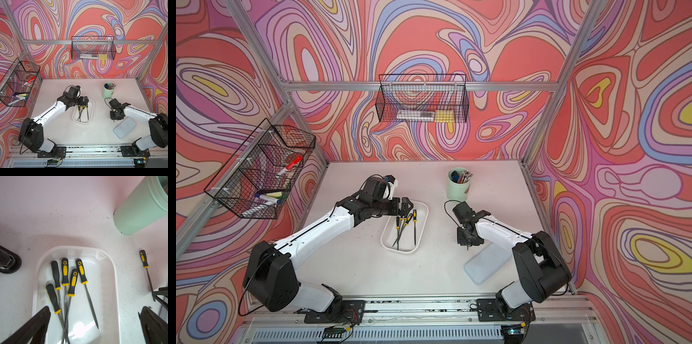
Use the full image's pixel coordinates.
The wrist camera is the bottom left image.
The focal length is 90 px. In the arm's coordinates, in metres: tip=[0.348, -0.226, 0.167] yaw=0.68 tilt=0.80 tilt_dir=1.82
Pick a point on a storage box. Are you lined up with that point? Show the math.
Storage box: at (105, 286)
Where the gripper would land if it went straight down: (71, 295)
Offset right in the picture ≈ 0.087 m
Offset up in the picture ≈ 0.018 m
Picture right, in the arm's axes = (cos(yaw), sin(yaw)) = (cos(0.68), sin(0.68)) = (0.778, 0.629)
Picture up, in the arm's axes = (-sin(yaw), cos(yaw)) = (-0.629, 0.778)
Move = offset right × picture right + offset up × picture up = 0.087 × (0.778, 0.629) + 0.018 × (-0.629, 0.778) = (0.056, 0.069) m
New position = tip + move = (0.348, -0.226) + (0.056, 0.069) = (0.404, -0.157) m
Distance to move = √(0.056² + 0.069²) = 0.089 m
Lined up (within 0.02 m)? 0.089 ≥ 0.02, so no
